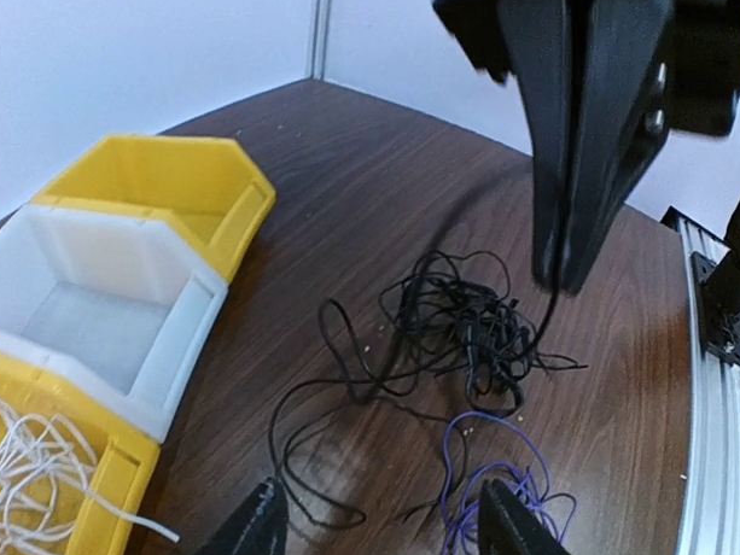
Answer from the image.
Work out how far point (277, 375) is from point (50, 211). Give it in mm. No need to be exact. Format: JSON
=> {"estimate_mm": 209}
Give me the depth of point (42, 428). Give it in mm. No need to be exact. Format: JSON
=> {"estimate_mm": 170}
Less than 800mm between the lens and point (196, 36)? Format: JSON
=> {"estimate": true}
